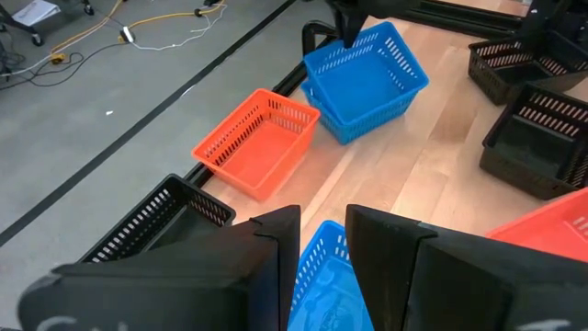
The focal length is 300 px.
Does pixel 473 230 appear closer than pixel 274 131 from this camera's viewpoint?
Yes

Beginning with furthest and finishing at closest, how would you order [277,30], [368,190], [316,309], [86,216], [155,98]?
[277,30], [155,98], [86,216], [368,190], [316,309]

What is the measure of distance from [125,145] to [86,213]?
40.5 centimetres

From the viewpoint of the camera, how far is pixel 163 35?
2288 mm

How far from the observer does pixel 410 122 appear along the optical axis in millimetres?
518

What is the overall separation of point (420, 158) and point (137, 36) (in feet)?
8.329

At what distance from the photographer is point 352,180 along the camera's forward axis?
1.476ft

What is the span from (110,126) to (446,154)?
69.71 inches

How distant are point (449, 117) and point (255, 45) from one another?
186.6 cm

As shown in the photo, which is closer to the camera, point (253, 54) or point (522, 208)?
point (522, 208)

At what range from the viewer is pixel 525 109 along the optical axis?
1.515 feet

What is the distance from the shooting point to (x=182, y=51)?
2.114m

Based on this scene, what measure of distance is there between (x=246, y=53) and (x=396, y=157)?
1.826 metres

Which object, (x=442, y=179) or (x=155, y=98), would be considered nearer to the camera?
(x=442, y=179)

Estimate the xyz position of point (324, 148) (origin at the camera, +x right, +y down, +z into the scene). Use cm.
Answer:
(4.7, -3.3, 49.5)

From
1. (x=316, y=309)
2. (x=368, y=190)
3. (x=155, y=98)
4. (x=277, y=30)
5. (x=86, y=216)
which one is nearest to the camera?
(x=316, y=309)

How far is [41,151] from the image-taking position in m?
1.591

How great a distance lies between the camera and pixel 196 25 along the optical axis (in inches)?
92.75

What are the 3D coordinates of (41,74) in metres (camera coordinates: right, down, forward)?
(-1.804, -0.668, 2.084)

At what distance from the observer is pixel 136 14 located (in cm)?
239.9

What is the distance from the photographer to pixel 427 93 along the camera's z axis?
55.2cm

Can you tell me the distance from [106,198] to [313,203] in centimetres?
131.7

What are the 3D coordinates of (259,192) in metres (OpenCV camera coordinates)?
(-0.050, 0.033, 0.402)
